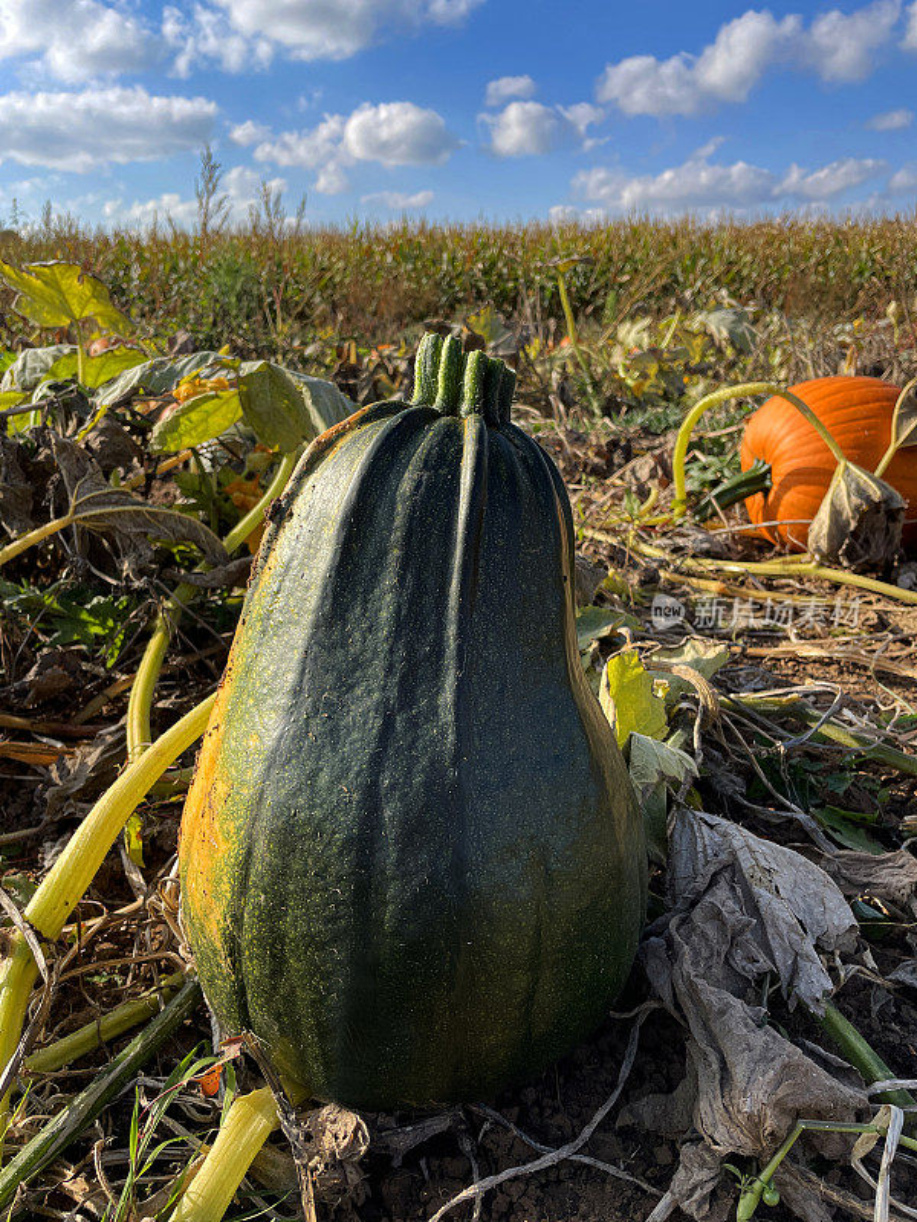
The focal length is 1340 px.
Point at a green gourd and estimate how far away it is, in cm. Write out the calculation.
Pixel: (413, 770)
Edge pixels: (395, 1106), (431, 336)
Span in pixels = √((431 - 395)² + (1106 - 336)²) = 771 px
Real span ≈ 35.7 cm
Distance = focal length · real span / span in pixels = 1340 · 35.7 / 771 = 62.0 cm
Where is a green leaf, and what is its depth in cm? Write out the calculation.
Pixel: (162, 375)
Edge pixels: (97, 394), (237, 362)
Span in pixels = √((237 - 97)² + (394 - 362)²) = 144 px
Real span ≈ 10.5 cm
Distance = focal length · real span / span in pixels = 1340 · 10.5 / 144 = 97.7 cm
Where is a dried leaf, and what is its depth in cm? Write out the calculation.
Pixel: (126, 509)
Edge pixels: (54, 455), (222, 562)
Span in pixels = √((222 - 54)² + (562 - 455)²) = 199 px
Real span ≈ 13.4 cm
Distance = focal length · real span / span in pixels = 1340 · 13.4 / 199 = 90.2 cm
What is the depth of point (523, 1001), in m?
0.626
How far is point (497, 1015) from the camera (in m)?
0.622
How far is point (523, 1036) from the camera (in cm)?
63.4
